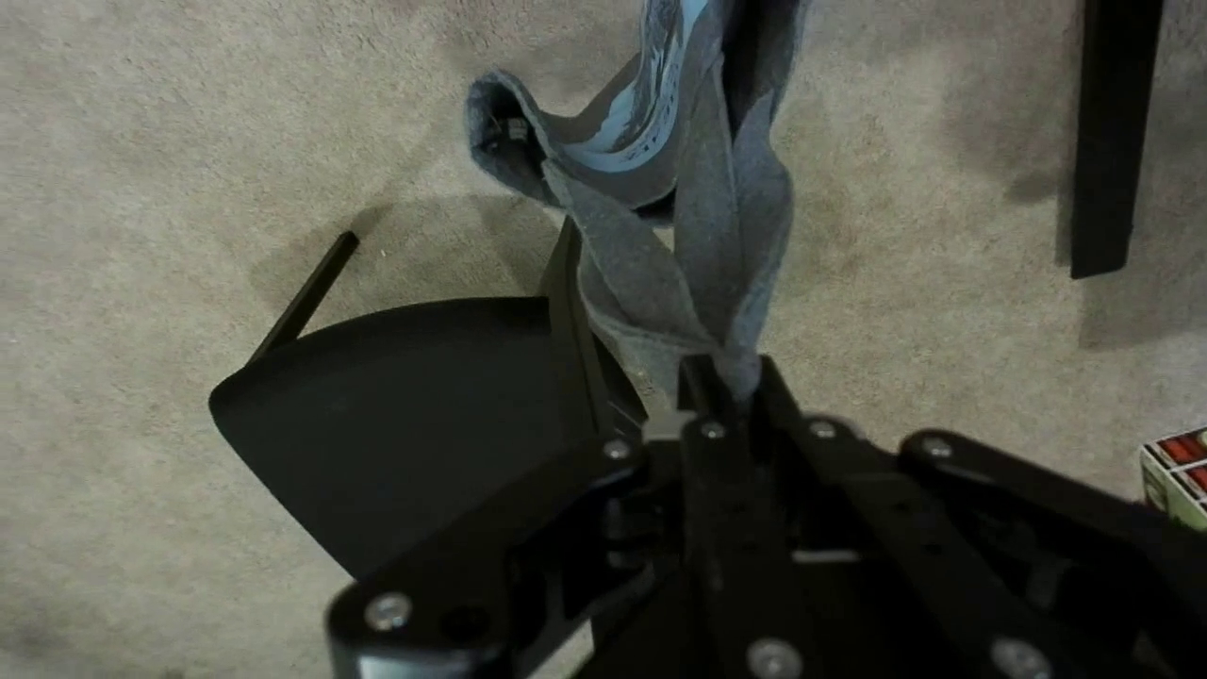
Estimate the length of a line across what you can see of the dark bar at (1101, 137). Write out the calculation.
Real size: about 9.2 cm
Edge pixels: (1078, 136), (1144, 141)
Apparent size = sqrt((1144 - 1078)^2 + (141 - 136)^2) = 66 px
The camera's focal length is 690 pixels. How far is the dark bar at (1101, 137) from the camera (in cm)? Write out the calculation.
Distance = focal length * real size / apparent size = 690 * 9.2 / 66 = 96.2 cm
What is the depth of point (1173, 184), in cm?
107.6
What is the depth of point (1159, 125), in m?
1.028
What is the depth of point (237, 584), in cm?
163.1
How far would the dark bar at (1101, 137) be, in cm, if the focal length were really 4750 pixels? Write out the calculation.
Distance = focal length * real size / apparent size = 4750 * 9.2 / 66 = 662.1 cm
